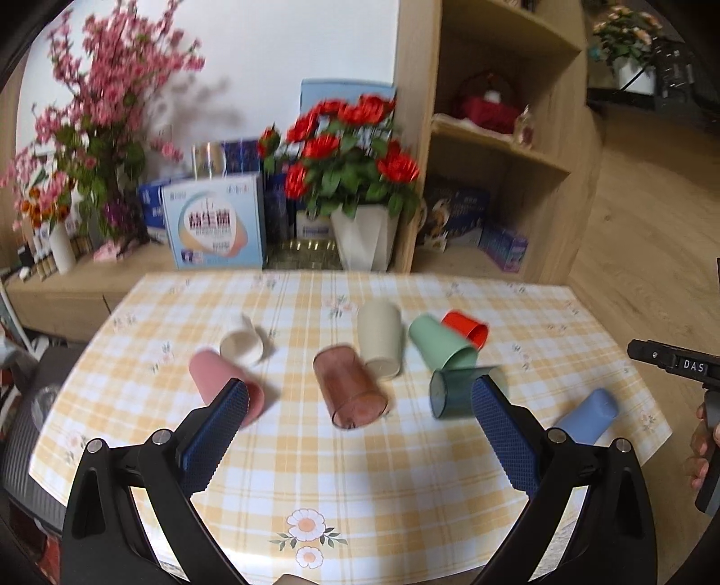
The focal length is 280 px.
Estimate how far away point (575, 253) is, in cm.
65.1
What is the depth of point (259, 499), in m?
0.230
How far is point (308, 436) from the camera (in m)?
0.308
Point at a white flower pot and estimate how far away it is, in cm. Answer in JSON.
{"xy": [366, 238], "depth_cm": 61.9}
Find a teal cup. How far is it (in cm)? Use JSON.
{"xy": [443, 348], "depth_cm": 37.0}
